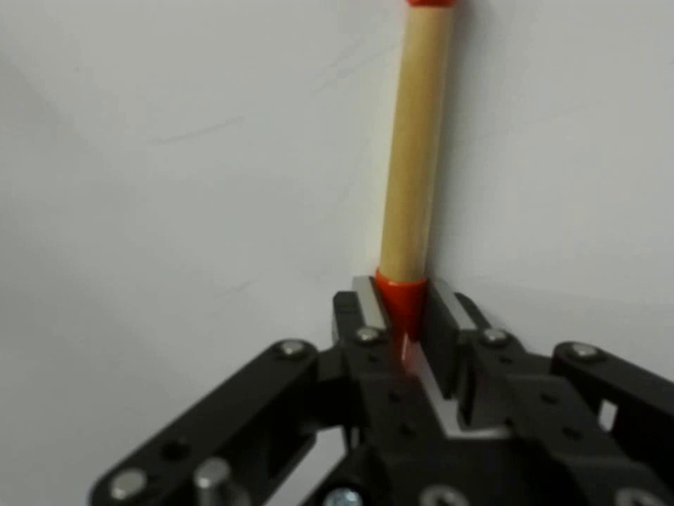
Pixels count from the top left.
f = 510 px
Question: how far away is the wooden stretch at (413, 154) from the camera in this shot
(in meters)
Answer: 0.143 m or so.

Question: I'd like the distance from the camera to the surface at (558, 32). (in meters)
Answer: It's about 0.136 m away.

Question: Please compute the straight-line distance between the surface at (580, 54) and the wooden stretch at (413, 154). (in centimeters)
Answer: It comes to 4.9 cm.

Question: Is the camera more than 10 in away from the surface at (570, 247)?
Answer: No.

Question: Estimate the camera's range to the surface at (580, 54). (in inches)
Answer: Depth: 5.4 in.

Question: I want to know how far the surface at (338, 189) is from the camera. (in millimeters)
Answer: Close to 158 mm.

